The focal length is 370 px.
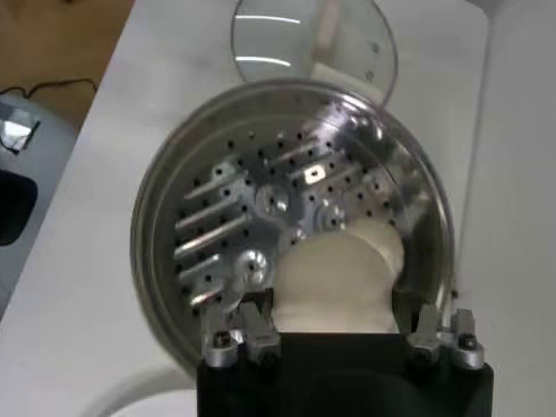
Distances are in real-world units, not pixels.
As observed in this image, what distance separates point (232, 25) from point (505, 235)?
1.681 feet

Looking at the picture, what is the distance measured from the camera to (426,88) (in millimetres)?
610

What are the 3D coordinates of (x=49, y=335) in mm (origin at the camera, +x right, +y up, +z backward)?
(-272, -152, -469)

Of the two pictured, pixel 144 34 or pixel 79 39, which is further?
pixel 79 39

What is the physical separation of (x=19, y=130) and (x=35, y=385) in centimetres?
84.9

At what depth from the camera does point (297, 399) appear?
0.125 m

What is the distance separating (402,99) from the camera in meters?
0.598

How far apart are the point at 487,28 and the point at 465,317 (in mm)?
696

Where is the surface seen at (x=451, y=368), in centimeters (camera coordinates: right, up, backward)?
(6.8, -6.3, -13.9)

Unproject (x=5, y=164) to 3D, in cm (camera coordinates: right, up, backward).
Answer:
(-71.8, 11.5, -105.2)

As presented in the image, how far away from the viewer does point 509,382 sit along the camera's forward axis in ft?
1.420

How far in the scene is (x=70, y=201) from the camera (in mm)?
501

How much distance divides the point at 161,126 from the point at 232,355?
449 millimetres

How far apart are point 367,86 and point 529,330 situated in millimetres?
413

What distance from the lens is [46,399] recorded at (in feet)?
1.498

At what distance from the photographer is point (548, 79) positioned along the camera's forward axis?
19.59 inches

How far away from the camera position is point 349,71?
22.94 inches

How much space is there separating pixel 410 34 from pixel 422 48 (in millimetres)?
32

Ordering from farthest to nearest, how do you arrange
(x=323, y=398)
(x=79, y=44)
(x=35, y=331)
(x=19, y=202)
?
(x=79, y=44) → (x=19, y=202) → (x=35, y=331) → (x=323, y=398)

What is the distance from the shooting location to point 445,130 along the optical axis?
604 millimetres

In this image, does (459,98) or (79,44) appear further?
(79,44)

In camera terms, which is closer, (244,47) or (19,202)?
(244,47)

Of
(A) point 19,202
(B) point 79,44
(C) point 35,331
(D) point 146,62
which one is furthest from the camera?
(B) point 79,44
